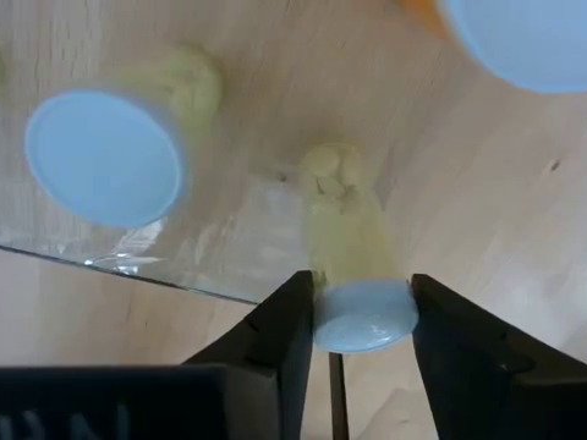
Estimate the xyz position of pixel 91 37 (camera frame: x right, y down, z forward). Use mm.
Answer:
(-58, -53, 120)

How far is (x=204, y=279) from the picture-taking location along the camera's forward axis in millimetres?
169

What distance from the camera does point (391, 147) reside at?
182 mm

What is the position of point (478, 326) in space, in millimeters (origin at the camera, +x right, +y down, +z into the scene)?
(34, 19, 69)

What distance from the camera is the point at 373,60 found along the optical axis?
0.122m

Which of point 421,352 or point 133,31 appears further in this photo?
point 133,31

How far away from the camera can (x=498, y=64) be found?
0.060 metres

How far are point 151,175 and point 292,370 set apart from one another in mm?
43

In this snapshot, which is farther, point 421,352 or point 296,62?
point 296,62

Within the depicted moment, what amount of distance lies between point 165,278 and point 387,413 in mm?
224

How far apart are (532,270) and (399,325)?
178 mm

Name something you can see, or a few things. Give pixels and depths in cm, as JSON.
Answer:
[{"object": "small pale yellow bottle", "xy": [351, 264], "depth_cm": 9.8}]

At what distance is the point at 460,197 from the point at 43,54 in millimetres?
179

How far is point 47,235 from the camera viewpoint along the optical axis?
15.7cm

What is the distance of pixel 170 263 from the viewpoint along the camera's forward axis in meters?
0.164

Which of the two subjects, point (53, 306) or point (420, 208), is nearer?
point (420, 208)

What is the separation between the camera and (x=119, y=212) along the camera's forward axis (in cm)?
8.0

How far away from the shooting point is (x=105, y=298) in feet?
0.770
